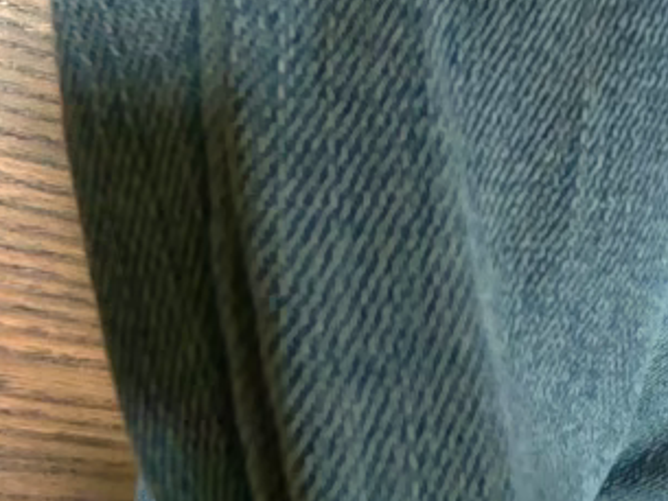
Operator: For this image, determine the depth of the surface at (31, 322). In m, please.
Robot: 0.100 meters
Operator: How far from the camera would you say the surface at (283, 469) is? In m, please.
Robot: 0.067 meters
Operator: 0.15 meters — is the surface at (456, 338) closer than that to the camera?
Robot: yes
